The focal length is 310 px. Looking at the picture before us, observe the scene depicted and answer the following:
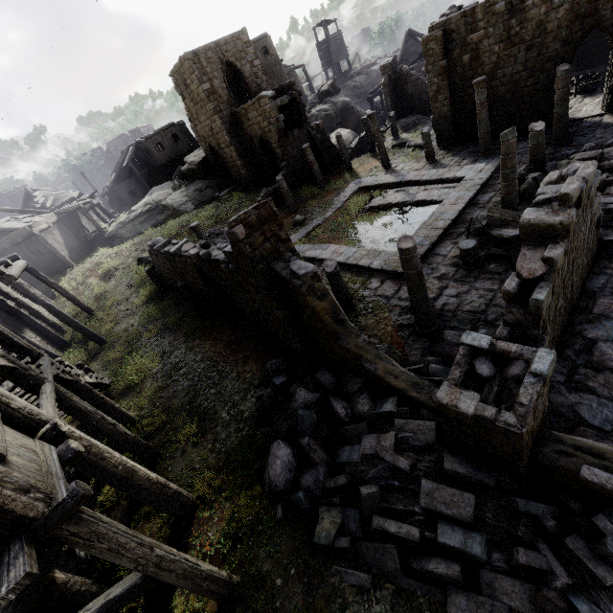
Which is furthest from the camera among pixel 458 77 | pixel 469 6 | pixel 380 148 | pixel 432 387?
pixel 380 148

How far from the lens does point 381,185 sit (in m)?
20.5

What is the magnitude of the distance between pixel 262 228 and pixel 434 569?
7.44m

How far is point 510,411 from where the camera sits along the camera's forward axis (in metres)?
4.74

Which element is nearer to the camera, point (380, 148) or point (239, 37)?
point (380, 148)

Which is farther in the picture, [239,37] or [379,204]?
[239,37]

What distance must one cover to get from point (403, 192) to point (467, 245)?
983 centimetres

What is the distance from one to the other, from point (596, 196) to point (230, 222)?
339 inches

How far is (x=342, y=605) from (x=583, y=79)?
1155 inches

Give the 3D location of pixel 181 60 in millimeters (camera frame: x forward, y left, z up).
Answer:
(23344, 9520, 18711)

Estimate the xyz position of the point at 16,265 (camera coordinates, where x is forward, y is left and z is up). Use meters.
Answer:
(16.19, 15.30, 2.15)

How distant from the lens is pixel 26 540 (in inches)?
148

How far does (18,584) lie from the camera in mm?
3395

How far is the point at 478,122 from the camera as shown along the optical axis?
17.1 meters

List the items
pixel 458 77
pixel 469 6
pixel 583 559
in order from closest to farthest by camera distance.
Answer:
pixel 583 559
pixel 469 6
pixel 458 77

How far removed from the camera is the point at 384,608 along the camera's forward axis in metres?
5.33

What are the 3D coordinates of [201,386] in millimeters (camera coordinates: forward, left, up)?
(11672, 3994, -3046)

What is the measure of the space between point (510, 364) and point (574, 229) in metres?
3.37

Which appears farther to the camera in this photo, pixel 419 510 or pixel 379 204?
pixel 379 204

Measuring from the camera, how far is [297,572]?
20.1 feet

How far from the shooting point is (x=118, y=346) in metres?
16.4

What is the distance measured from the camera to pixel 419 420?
21.9 feet

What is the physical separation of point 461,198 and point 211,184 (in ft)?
81.5
